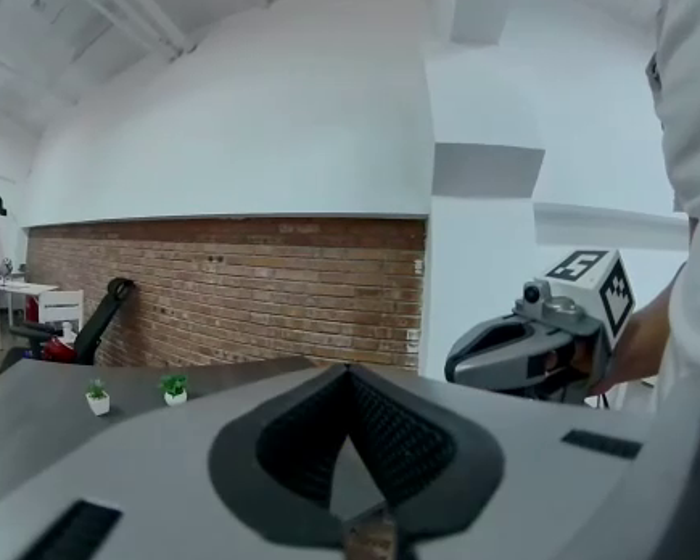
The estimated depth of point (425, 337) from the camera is 98.3 cm.
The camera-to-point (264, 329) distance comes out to 121.4 cm.
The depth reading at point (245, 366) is 96.5 cm.
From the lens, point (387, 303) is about 110.9 cm away.
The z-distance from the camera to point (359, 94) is 95.6 cm.
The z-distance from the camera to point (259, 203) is 105.7 cm.
